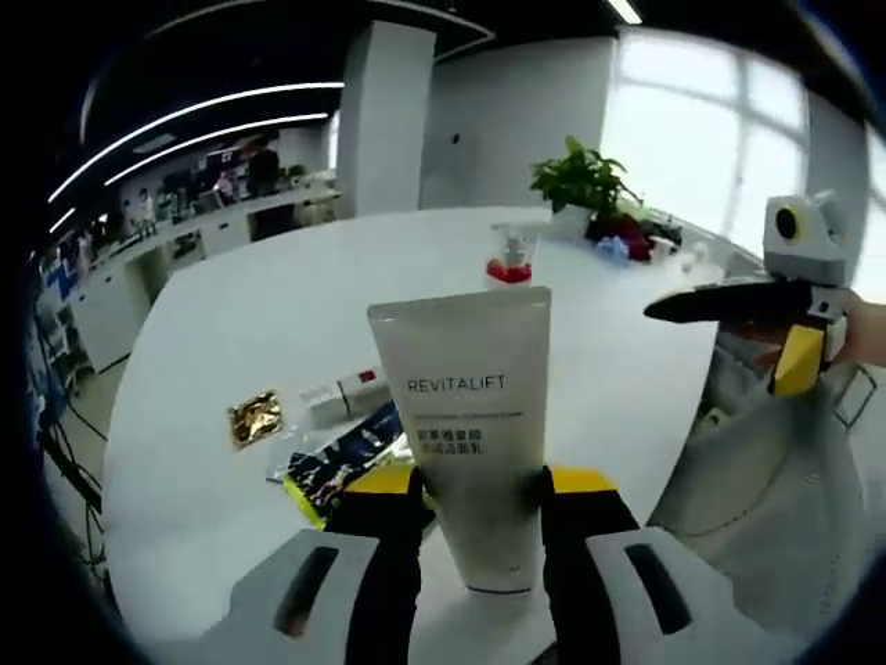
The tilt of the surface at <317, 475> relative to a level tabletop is 2°.
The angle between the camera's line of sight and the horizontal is 33°.
